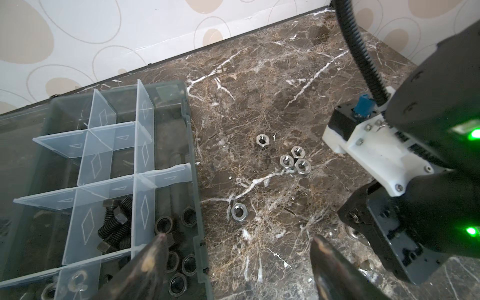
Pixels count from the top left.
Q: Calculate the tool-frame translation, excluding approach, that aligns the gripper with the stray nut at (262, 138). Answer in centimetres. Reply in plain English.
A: To line the gripper up with the stray nut at (262, 138) in its own frame, it should move 4.2 centimetres to the right and 2.6 centimetres down.
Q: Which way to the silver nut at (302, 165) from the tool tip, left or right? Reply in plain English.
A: For alignment with the silver nut at (302, 165), the direction of travel is right.
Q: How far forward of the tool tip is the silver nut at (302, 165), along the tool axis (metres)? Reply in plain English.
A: Along the gripper's pointing direction, the silver nut at (302, 165) lies ahead of the fingertips by 0.167 metres.
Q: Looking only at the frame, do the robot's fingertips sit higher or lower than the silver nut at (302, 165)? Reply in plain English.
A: In the frame, the robot's fingertips appear lower than the silver nut at (302, 165).
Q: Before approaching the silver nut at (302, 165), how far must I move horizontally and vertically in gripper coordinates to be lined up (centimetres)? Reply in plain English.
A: To line the gripper up with the silver nut at (302, 165) in its own frame, it should move 10.3 centimetres to the right and 5.5 centimetres down.
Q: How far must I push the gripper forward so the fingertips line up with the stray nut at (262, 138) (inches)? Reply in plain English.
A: Projected onto the approach axis, the distance from the fingertips to the stray nut at (262, 138) comes to 7.9 inches.
